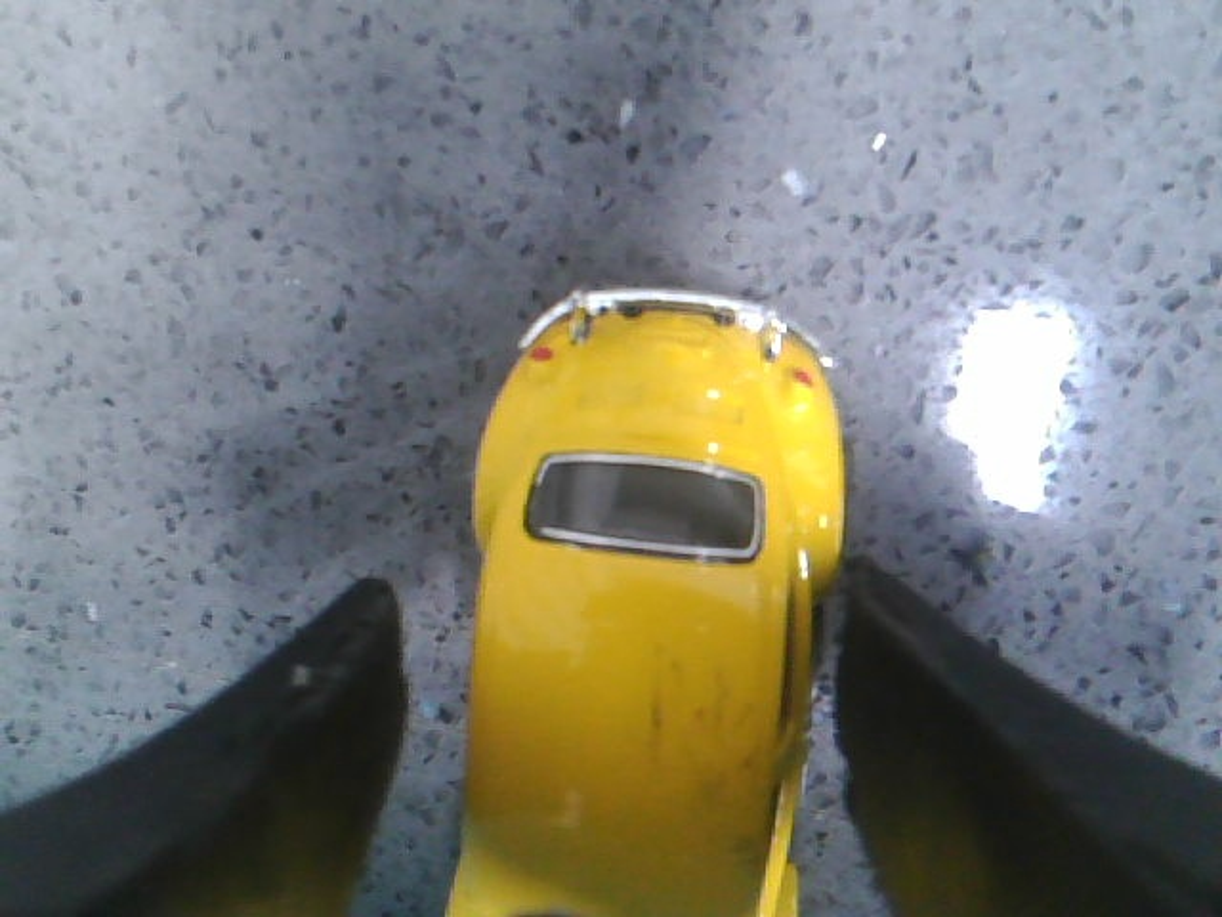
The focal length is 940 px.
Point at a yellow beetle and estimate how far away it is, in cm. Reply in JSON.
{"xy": [659, 478], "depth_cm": 10.2}
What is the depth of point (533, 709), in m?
0.10
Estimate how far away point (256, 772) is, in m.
0.07
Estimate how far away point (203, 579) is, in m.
0.15
